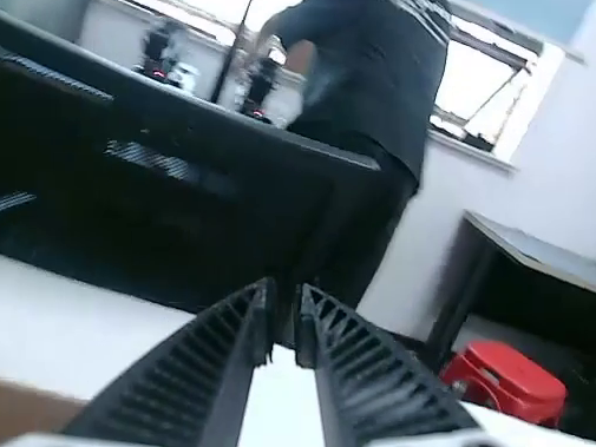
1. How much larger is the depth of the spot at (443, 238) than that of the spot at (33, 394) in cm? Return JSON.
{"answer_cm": 199}
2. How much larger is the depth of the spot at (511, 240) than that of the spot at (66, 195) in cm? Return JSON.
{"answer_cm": 139}
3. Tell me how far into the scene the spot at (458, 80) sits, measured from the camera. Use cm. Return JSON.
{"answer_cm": 215}
